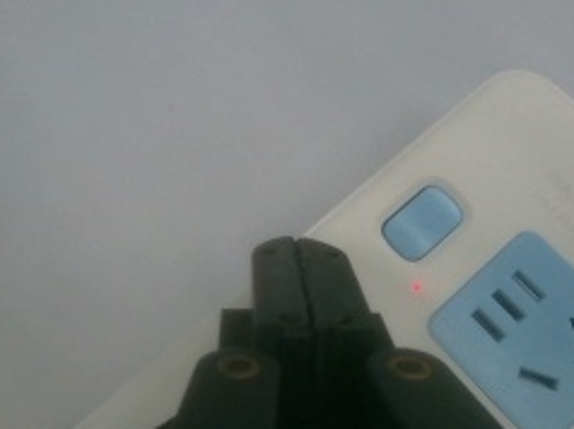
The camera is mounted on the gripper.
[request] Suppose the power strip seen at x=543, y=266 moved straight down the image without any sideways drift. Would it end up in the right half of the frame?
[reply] Yes.
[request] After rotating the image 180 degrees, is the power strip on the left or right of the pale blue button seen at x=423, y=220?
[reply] Left.
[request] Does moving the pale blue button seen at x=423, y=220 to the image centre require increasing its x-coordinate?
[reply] No.
